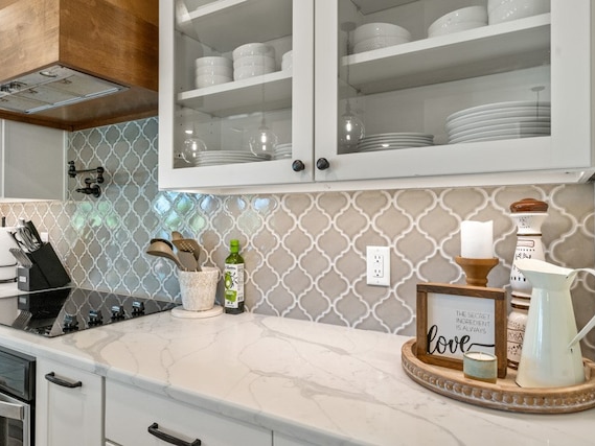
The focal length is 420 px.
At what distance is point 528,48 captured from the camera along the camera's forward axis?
0.88m

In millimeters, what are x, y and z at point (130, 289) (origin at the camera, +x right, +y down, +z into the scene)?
(-771, 308, 1888)

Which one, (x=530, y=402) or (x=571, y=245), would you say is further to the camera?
(x=571, y=245)

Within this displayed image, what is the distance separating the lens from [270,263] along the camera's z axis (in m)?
1.53

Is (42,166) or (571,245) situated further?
(42,166)

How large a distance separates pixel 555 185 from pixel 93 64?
54.5 inches

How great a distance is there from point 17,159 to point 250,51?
1420 millimetres

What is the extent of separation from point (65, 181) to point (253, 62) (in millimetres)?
1445

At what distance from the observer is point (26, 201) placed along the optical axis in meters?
2.26

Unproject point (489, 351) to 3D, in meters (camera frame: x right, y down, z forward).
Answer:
(0.41, 0.28, 0.91)

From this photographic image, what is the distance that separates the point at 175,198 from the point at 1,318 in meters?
0.75

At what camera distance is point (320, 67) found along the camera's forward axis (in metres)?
1.07

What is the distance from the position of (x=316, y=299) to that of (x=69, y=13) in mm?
1189

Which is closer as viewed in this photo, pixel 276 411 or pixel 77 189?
pixel 276 411

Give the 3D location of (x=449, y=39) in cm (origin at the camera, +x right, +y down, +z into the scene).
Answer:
(35, -42, 97)

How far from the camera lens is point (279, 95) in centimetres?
117

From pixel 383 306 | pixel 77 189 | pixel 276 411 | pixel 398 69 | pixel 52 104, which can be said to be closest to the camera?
pixel 276 411

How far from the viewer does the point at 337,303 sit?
1393 millimetres

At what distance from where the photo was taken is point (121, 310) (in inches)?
59.1

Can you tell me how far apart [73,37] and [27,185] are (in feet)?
3.49

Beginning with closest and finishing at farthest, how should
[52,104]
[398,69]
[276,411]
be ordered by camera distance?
[276,411] < [398,69] < [52,104]

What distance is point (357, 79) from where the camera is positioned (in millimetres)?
1065

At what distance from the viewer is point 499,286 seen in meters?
1.16
